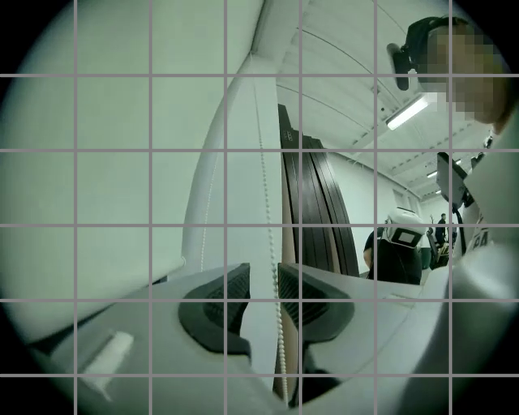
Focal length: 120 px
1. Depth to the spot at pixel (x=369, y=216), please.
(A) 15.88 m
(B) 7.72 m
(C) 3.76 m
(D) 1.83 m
D
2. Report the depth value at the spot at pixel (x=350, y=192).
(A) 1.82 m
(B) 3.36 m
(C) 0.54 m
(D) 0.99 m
A
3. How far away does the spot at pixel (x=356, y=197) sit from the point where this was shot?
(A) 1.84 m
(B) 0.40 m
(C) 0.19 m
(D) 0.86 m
A
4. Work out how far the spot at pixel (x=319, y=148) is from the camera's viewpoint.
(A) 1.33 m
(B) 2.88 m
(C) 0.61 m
C
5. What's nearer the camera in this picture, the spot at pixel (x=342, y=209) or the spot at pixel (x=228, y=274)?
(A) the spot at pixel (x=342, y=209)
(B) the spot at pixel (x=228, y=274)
B
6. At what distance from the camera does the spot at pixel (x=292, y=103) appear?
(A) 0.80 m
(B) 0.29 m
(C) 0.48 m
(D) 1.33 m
D
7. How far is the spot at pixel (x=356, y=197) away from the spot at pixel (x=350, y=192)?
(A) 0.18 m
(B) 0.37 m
A
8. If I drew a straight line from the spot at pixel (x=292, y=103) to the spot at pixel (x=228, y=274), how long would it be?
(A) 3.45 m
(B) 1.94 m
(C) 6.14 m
B
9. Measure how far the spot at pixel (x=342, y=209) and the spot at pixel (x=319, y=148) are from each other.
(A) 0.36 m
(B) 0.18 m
A
